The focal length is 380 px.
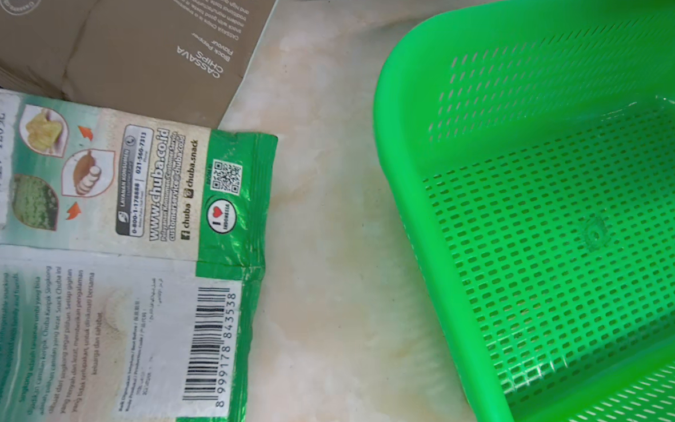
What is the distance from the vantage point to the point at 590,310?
27.3 cm

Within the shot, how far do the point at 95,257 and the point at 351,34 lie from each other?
0.765 ft

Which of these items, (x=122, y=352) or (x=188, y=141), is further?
(x=188, y=141)

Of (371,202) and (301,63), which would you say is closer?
(371,202)

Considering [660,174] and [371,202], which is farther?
[660,174]

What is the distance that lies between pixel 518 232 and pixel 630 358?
11.9cm

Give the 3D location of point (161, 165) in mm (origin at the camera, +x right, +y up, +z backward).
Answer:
(-103, 23, -235)

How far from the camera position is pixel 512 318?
26.4 cm

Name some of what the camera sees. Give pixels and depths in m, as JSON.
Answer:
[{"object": "glossy light green bag", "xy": [33, 267], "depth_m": 0.214}, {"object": "creased matte olive-brown bag", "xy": [104, 2], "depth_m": 0.257}]

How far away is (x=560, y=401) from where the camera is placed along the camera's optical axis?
246 millimetres

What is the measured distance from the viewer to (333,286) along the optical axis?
255 millimetres

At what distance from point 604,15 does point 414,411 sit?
0.260m

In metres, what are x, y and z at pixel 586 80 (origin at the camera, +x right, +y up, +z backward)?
(0.184, 0.089, -0.287)

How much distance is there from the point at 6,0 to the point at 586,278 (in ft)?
1.352

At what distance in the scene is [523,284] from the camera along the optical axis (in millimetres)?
271

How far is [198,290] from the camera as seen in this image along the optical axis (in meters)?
0.230

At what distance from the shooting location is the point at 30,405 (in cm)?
20.1

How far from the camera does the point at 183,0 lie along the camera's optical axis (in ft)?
0.887
